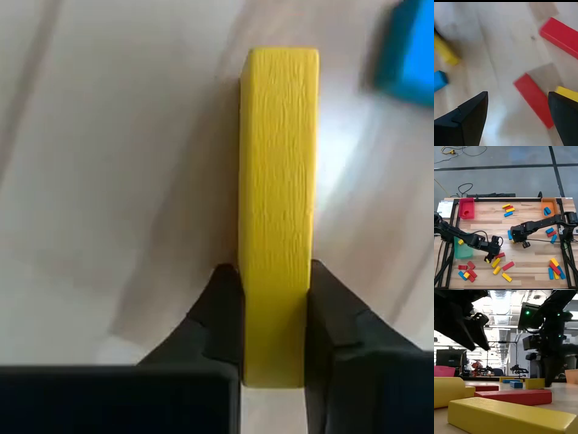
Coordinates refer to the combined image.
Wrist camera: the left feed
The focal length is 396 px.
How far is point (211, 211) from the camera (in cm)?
11.4
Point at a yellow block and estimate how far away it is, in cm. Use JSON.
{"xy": [278, 205], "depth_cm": 8.4}
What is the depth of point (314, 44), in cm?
10.7
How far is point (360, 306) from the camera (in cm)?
7.9
